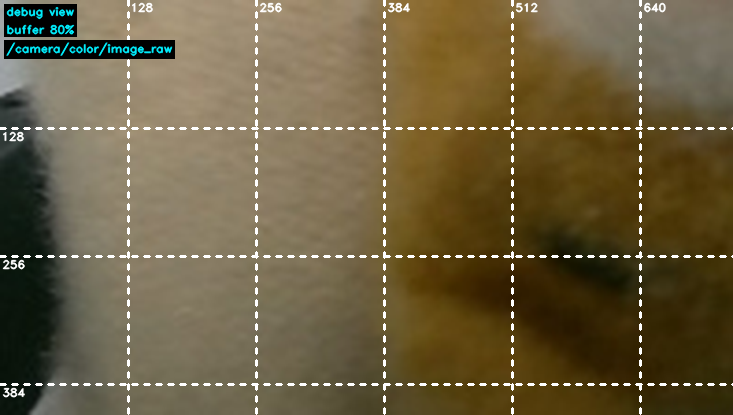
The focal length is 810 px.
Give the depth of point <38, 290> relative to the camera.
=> approximately 8.0 cm
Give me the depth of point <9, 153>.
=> approximately 7.4 cm
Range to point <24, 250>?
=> approximately 7.7 cm
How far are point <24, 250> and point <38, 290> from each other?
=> approximately 0.5 cm
